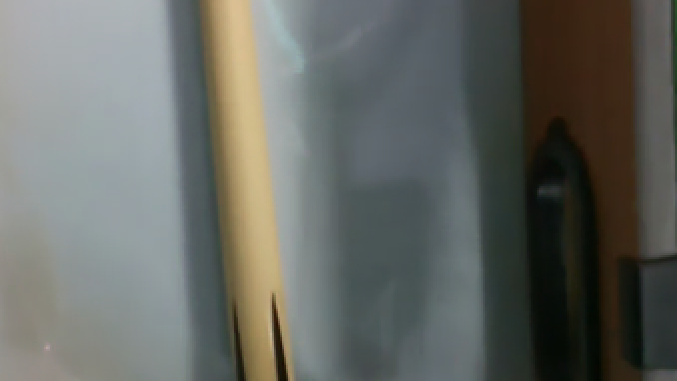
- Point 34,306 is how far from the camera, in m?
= 0.252
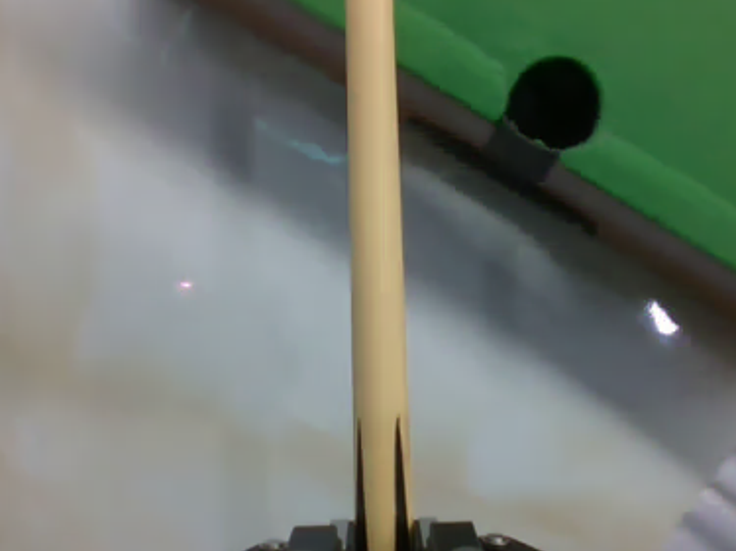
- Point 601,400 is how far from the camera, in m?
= 0.396
